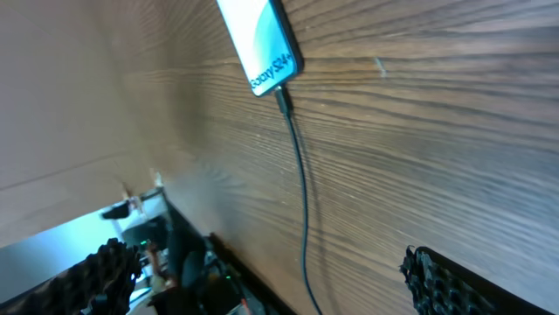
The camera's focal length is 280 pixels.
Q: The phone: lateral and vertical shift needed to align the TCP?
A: 19 mm left, 78 mm up
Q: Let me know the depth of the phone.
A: 230 mm
